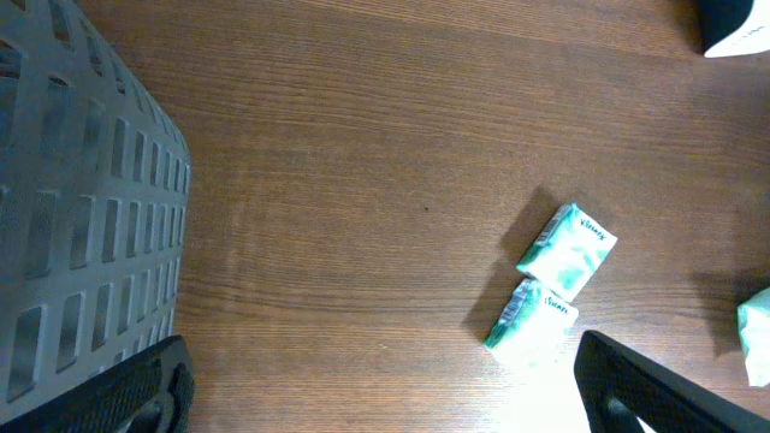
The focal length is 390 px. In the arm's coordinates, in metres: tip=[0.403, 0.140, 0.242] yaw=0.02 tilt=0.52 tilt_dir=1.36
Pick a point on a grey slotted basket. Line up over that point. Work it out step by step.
Grey slotted basket: at (94, 155)
Going straight down, the gripper lands at: (346, 269)
Error right in the picture ≈ -0.104 m
Error up in the picture ≈ 0.059 m
Picture right, in the arm's axes = (cos(yaw), sin(yaw)) = (cos(0.02), sin(0.02)) = (1.000, 0.020)
Picture up, in the arm's axes = (-sin(yaw), cos(yaw)) = (-0.020, 1.000)
Move = error right × picture right + error up × picture up = -0.104 × (1.000, 0.020) + 0.059 × (-0.020, 1.000) = (-0.105, 0.057) m
New position = tip + move = (0.403, 0.140) + (-0.105, 0.057) = (0.298, 0.197) m
Distance to move = √((-0.105)² + 0.057²) = 0.119 m
Lined up to begin with (within 0.02 m)? 0.119 ≥ 0.02, so no
